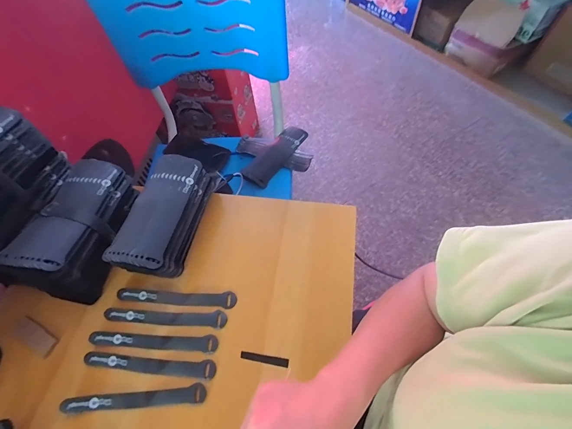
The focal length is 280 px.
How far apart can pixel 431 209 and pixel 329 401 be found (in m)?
1.143

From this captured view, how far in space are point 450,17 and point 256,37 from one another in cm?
207.2

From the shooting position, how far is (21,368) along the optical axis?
424 mm

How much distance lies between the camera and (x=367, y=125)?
1389 millimetres

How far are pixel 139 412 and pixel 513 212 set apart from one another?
61.78 inches

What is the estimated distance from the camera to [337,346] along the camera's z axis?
0.419 m

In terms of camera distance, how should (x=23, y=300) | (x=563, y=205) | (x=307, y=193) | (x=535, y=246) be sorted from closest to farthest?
(x=535, y=246)
(x=23, y=300)
(x=307, y=193)
(x=563, y=205)

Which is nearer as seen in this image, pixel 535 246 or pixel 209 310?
pixel 535 246

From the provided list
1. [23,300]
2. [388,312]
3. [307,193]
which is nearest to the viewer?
[388,312]

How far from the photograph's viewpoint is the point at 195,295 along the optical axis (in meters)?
0.462

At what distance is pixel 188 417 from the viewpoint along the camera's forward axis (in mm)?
386

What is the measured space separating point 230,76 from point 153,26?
40.0cm

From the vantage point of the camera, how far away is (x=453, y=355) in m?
0.241

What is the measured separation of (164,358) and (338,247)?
0.322 meters

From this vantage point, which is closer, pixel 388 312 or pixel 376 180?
pixel 388 312

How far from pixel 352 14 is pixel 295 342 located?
8.970 feet

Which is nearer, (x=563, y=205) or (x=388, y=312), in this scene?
(x=388, y=312)

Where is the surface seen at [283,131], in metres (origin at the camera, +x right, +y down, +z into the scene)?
(-0.008, -0.223, 0.747)

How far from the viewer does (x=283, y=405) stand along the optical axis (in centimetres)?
24.7

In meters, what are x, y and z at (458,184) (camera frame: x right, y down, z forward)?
(0.787, -0.135, 1.274)

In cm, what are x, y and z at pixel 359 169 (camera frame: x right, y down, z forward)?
(32.2, -19.6, 122.4)

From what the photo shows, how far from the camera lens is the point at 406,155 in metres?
1.317

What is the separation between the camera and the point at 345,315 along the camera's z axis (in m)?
0.439
